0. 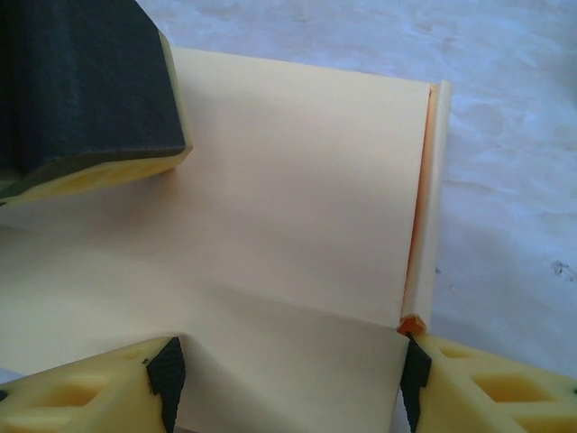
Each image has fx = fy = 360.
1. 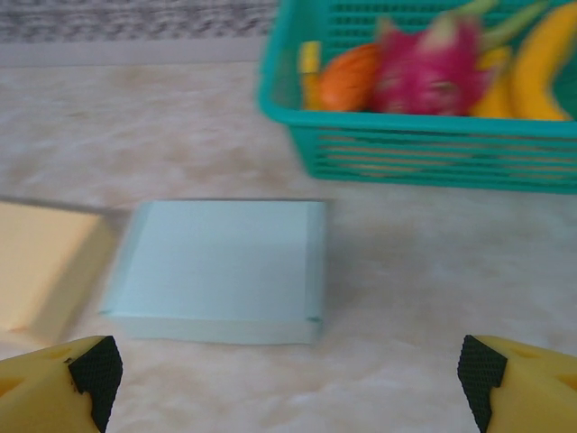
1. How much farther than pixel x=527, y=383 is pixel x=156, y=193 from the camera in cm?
29.3
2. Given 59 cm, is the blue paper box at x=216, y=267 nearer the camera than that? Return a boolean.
True
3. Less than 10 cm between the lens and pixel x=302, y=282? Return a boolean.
False
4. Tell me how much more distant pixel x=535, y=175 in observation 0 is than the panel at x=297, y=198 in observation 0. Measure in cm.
5.0
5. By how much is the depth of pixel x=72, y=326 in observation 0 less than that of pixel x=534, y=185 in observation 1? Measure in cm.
22.6
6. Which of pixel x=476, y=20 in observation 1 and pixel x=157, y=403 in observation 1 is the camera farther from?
pixel x=476, y=20 in observation 1
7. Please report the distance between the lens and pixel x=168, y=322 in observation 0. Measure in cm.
9.6
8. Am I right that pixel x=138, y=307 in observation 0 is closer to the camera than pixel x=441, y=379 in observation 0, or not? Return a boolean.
False
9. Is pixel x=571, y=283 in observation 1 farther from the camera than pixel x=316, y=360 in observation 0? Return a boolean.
True
